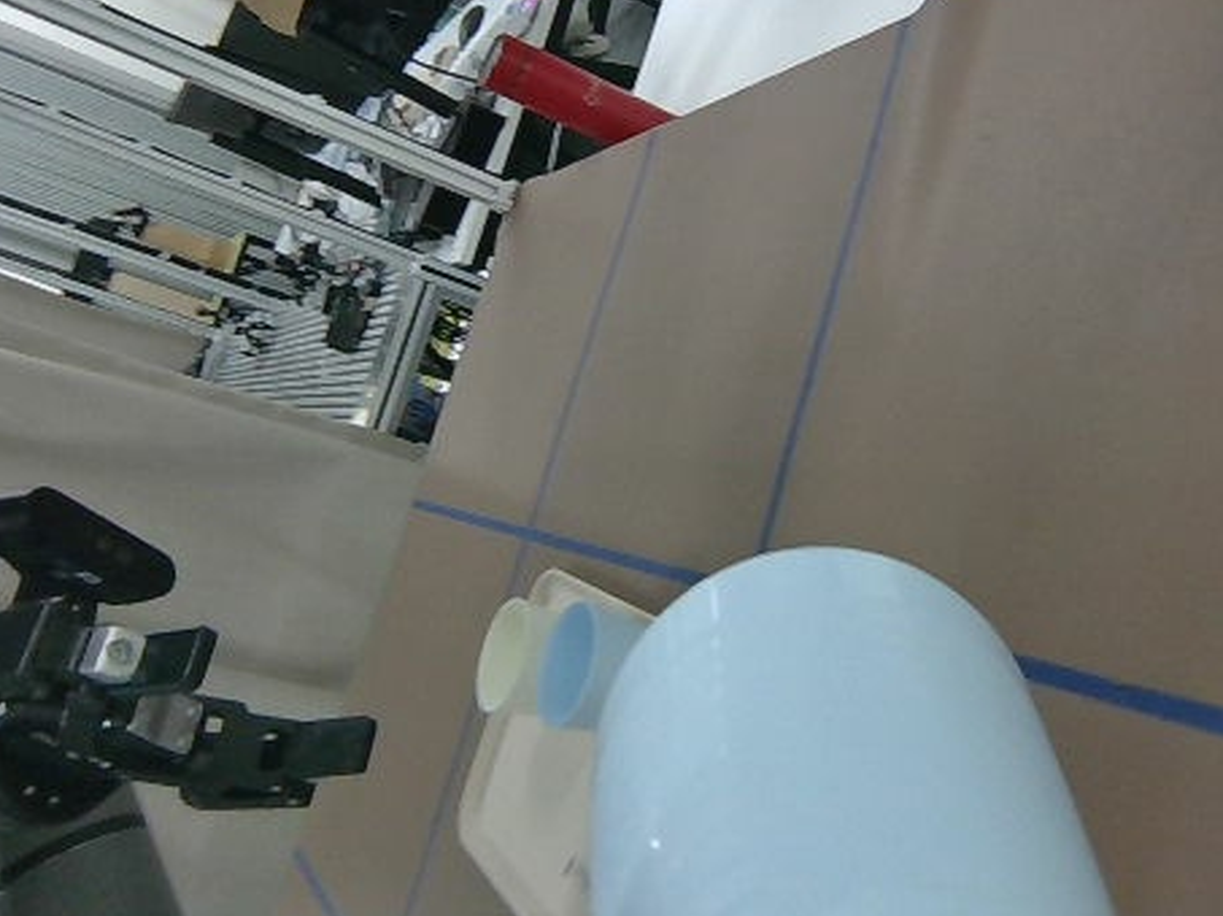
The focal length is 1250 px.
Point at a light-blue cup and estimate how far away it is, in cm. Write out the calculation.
Location: (595, 636)
Opposite edges: (551, 722), (609, 609)
Apparent span = √((609 − 551)² + (722 − 609)²) = 127 px
Actual span ≈ 8.2 cm
Distance = focal length × actual span / apparent span = 1250 × 8.2 / 127 = 80.7 cm
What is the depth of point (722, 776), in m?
0.137
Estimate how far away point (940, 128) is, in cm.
76.8
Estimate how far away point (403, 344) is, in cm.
206.7
